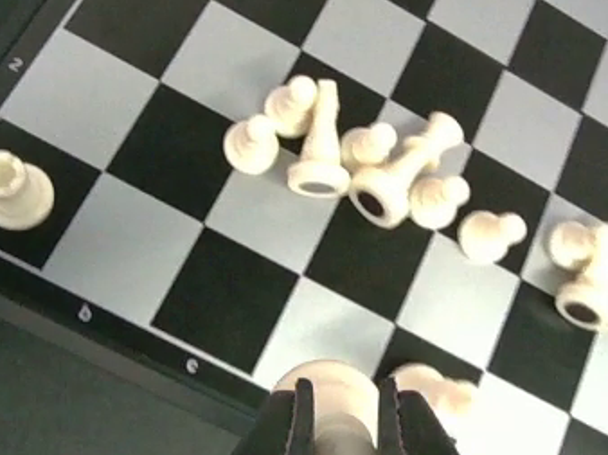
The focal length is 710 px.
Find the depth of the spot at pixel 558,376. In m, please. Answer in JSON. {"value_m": 0.217}
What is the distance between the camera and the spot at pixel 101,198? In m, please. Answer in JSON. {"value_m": 0.198}
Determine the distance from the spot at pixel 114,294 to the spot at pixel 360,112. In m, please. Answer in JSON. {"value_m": 0.090}
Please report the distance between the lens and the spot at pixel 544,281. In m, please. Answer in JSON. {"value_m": 0.221}
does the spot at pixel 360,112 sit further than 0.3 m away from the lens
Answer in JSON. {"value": false}
